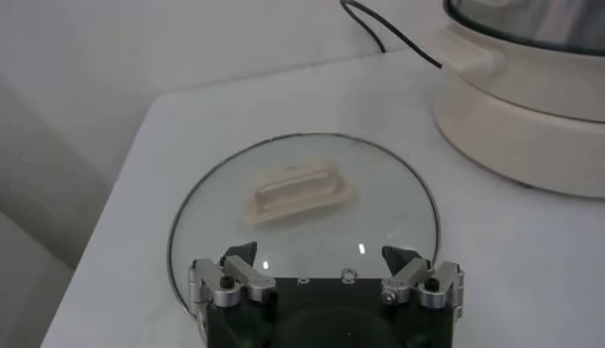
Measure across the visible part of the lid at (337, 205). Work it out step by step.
True size ≈ 28.5 cm
Opposite edges: (173, 228), (429, 193)
Size in pixels = sqrt((429 - 173)^2 + (228 - 193)^2) = 258 px
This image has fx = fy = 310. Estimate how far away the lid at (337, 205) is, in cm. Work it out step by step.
Depth = focal length * true size / size in pixels = 310 * 28.5 / 258 = 34.2 cm
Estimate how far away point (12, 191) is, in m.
0.69
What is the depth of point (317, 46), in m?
0.58
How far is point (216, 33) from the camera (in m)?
0.54
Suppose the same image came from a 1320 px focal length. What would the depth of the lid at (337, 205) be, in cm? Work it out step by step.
Depth = focal length * true size / size in pixels = 1320 * 28.5 / 258 = 145.8 cm
